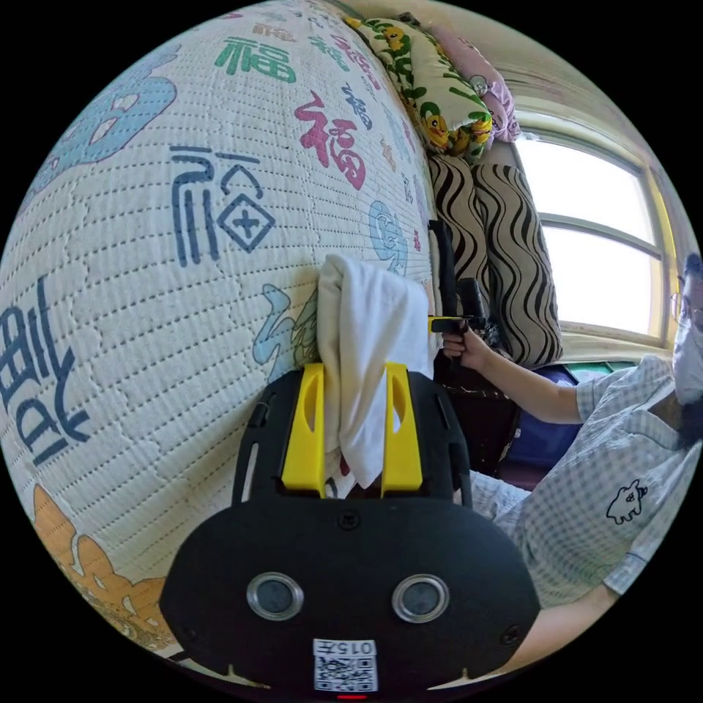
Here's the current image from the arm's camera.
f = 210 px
What's the camera depth reading for the spot at 283,373, in cm?
12.2 cm
For the spot at 496,456 and the spot at 442,272, whose distance to the camera is larger?
the spot at 496,456
Distance, the spot at 283,373 to the spot at 442,272, in cm?
55.2 cm
Length of the straight line joining the spot at 273,370 and the spot at 349,266, in cm?
8.1 cm
Need depth of the spot at 273,370 from the camera. Report lengths in cm.
11.3 cm
From this vantage point, how far off is the spot at 349,266, in cm?
12.6 cm
How much farther from the camera is the spot at 476,452 than the spot at 299,246, in cm?
57.8 cm
